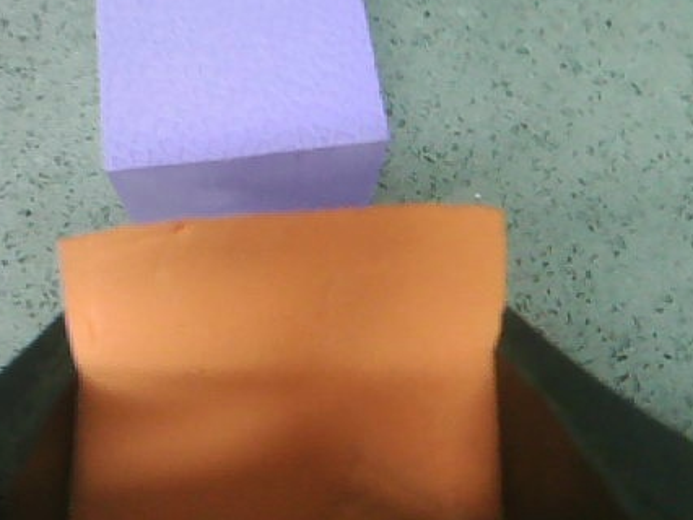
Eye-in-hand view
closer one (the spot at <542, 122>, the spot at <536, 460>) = The spot at <536, 460>
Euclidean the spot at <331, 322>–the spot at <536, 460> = 28 mm
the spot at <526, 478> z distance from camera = 96 mm
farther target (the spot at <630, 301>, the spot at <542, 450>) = The spot at <630, 301>
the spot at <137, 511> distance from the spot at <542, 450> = 47 mm
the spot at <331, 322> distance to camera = 100 mm
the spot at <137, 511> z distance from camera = 97 mm
